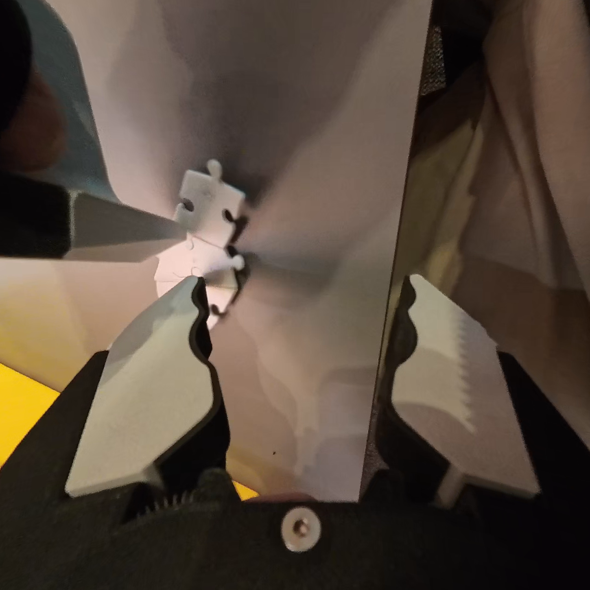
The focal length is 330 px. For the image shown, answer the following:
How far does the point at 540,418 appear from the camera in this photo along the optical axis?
0.07 metres

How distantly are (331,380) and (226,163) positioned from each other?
100 mm

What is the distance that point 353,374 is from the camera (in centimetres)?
14.3

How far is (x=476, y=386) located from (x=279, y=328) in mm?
86

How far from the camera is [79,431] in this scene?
0.223 feet

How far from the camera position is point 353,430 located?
15.6cm

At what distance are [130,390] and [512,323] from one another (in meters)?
0.15

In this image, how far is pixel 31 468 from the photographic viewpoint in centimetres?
6.1

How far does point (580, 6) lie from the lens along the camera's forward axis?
90mm

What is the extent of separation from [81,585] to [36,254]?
0.179 feet

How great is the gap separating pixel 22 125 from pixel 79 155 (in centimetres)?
2.1

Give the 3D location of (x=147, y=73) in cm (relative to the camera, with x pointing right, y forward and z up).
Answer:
(-5.1, 11.8, 7.7)

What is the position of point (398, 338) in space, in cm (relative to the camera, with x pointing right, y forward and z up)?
(3.3, 10.1, -1.4)

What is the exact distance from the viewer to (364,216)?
115 mm

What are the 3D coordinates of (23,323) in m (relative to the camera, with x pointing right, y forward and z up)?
(-0.160, 0.199, -0.017)

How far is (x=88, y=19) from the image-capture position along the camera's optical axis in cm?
11.6

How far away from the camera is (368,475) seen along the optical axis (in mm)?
173
